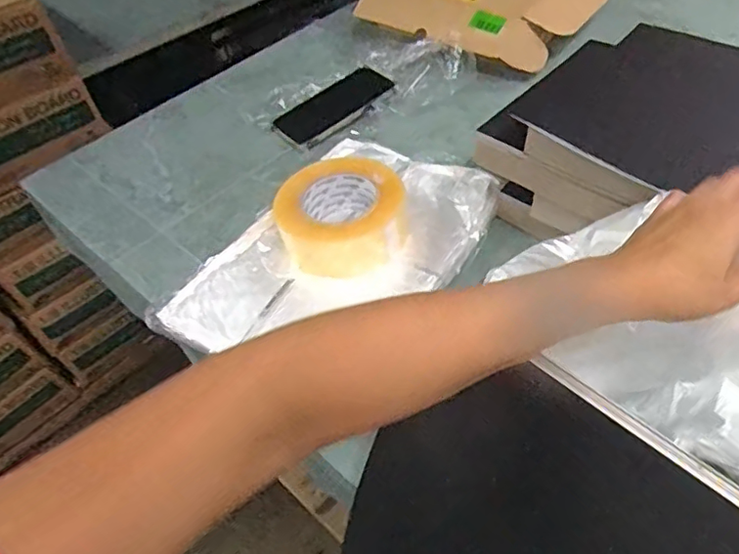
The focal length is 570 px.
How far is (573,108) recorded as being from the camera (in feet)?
2.06

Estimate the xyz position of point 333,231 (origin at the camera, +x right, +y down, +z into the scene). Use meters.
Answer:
(-0.035, -0.048, 0.601)

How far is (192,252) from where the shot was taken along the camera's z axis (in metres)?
0.70

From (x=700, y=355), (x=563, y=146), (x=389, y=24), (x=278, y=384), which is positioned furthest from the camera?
(x=389, y=24)

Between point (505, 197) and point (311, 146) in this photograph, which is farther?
point (311, 146)

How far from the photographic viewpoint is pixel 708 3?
2.882 feet

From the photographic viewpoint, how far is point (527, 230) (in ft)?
2.02

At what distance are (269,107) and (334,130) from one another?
0.11m

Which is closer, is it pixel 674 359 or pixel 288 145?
pixel 674 359

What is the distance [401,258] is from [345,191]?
10.5 centimetres

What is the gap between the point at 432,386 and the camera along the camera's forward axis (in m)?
0.30

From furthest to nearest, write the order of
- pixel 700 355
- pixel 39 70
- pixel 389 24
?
pixel 39 70
pixel 389 24
pixel 700 355

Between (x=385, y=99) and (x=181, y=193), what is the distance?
0.30 metres

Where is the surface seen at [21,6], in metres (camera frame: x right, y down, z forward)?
(-0.633, -0.498, 1.140)

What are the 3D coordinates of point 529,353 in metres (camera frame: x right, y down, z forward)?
(0.090, 0.043, 0.313)

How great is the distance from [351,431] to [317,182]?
14.85 inches

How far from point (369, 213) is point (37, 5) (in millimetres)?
951

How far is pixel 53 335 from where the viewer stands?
1.47 m

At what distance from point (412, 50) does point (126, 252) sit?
0.47 metres

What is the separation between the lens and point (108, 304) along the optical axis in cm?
149.6

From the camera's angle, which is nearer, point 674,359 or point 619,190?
point 674,359

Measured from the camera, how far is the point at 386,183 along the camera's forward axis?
1.950 ft

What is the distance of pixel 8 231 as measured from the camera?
129.0cm
